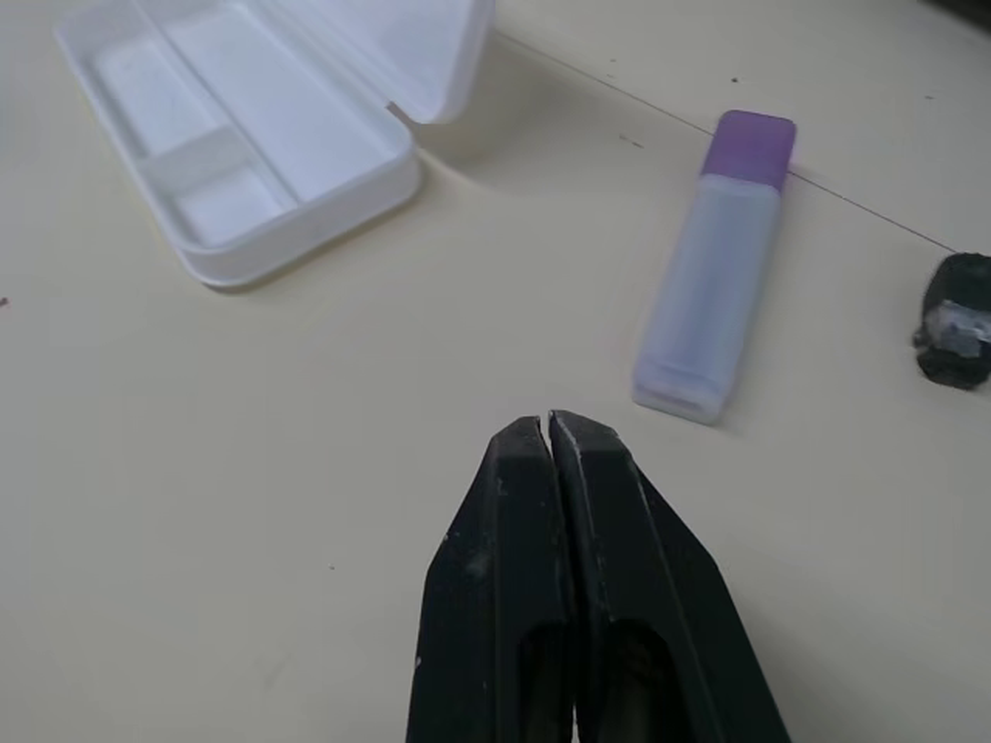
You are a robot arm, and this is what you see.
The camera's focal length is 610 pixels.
[request] Give me the width of the purple-capped marker, please. Tell me briefly.
[reply] About 3.2 centimetres.
